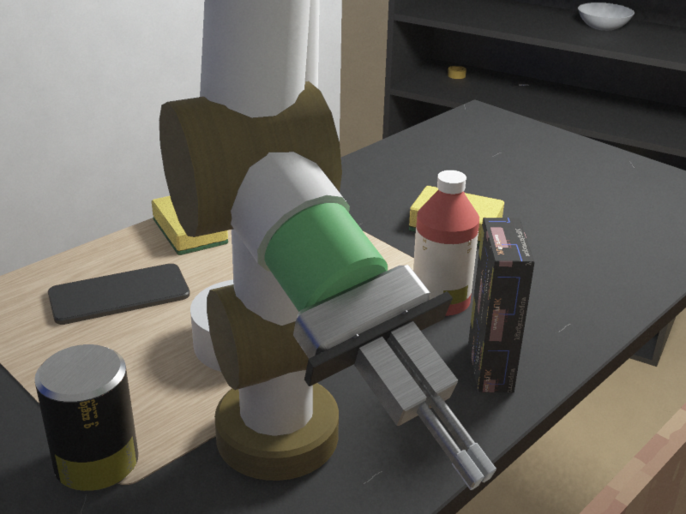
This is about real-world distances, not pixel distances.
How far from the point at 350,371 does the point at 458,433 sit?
0.449 metres

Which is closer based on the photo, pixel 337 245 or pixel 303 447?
pixel 337 245

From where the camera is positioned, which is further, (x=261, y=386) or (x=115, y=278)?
(x=115, y=278)

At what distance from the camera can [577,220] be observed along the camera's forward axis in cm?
119.7

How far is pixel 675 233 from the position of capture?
1172 mm

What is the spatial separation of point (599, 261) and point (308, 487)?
20.54 inches

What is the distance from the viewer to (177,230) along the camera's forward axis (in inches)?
42.99

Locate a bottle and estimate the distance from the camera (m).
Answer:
[448, 242], 0.948 m

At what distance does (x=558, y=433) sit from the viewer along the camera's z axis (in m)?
2.047

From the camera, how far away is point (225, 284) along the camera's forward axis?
0.959 metres

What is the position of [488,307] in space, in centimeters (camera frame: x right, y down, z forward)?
(13.8, 4.8, 83.7)

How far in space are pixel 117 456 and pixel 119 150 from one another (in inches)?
31.90

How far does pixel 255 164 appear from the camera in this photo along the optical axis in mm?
529

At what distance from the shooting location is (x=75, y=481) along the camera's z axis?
0.757m

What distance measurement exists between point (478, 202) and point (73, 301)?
1.724 feet

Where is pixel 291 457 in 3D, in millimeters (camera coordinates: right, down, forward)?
(-45, 174, 765)

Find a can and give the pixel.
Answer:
(87, 416)

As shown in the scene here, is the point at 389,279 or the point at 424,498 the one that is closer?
the point at 389,279

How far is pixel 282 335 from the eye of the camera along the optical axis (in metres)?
0.716
